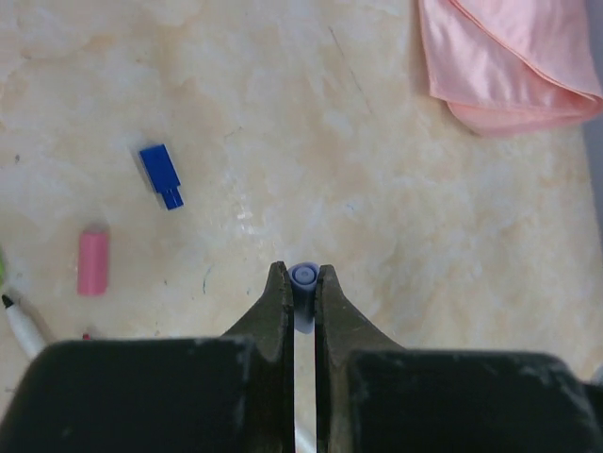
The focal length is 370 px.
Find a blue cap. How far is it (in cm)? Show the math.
Location: (161, 174)
Edge pixels: (150, 147), (175, 208)
Apparent size = √((175 − 150)² + (208 − 147)²) = 66 px
Real size ≈ 3.3 cm
Depth = focal length × real size ÷ apparent size = 370 × 3.3 ÷ 66 = 18.5 cm
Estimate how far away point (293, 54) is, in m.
0.228
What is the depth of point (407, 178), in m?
0.281
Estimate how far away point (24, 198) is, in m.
0.170
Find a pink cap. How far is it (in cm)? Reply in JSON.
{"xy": [92, 261], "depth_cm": 18.0}
